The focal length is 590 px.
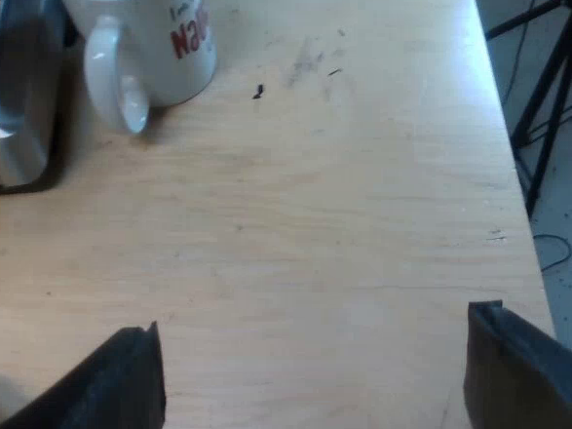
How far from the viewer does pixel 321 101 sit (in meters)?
0.409

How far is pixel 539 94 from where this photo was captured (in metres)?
1.100

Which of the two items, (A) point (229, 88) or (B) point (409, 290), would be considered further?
(A) point (229, 88)

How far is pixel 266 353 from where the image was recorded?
0.330m

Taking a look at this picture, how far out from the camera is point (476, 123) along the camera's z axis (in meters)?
0.396

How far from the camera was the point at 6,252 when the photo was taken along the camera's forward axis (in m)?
0.366

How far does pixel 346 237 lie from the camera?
36.1 cm

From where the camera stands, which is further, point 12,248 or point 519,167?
point 519,167

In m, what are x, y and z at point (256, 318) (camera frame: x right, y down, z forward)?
(-0.017, 0.059, 0.339)

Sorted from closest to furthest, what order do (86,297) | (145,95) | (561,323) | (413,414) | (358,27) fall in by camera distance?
1. (413,414)
2. (86,297)
3. (145,95)
4. (358,27)
5. (561,323)

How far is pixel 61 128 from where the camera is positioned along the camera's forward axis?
1.338ft

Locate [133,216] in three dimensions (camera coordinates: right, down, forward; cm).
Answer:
(-9.5, 0.2, 37.4)

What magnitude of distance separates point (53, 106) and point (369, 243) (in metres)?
0.219

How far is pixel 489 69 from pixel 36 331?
0.337 metres

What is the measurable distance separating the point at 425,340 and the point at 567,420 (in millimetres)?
260

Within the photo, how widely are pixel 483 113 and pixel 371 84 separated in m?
0.078

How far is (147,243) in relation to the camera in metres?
0.365
